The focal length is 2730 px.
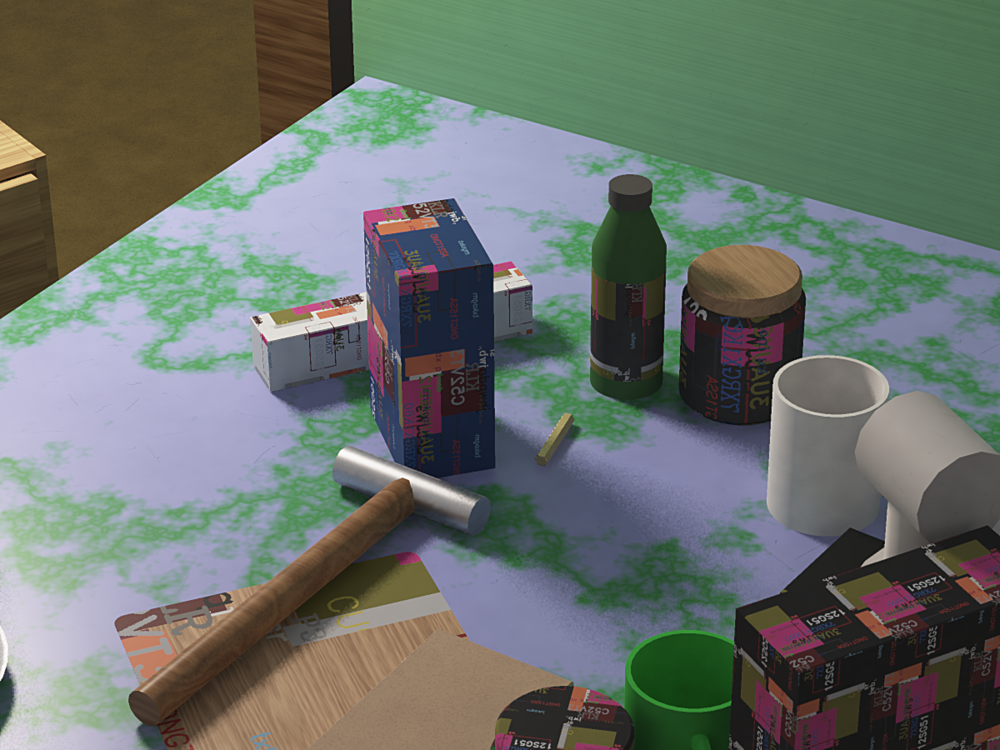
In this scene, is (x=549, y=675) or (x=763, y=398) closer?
(x=549, y=675)

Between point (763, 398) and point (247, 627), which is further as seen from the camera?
point (763, 398)

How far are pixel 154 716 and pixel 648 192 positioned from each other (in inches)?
20.04

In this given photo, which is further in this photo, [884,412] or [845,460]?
[845,460]

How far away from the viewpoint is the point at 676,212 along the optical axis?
2.16 m

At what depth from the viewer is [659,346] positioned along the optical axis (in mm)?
1920

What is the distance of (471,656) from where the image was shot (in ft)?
5.29

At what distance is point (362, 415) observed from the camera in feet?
6.28

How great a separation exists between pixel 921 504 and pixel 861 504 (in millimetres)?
391

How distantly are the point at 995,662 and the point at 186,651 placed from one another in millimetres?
520

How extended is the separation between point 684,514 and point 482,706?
0.29 meters

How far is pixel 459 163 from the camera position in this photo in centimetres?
223.3

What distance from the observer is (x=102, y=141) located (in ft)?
13.40

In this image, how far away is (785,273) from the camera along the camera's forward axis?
6.146ft

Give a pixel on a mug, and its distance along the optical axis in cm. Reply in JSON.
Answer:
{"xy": [822, 444], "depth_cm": 175.0}

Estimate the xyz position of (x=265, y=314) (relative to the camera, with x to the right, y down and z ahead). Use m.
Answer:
(-0.168, -0.043, 1.949)

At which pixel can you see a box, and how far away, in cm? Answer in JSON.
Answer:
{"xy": [431, 337], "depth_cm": 178.6}

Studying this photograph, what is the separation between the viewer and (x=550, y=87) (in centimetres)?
226.8

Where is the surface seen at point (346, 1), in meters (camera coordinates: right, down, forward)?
(-0.156, -0.380, 2.773)
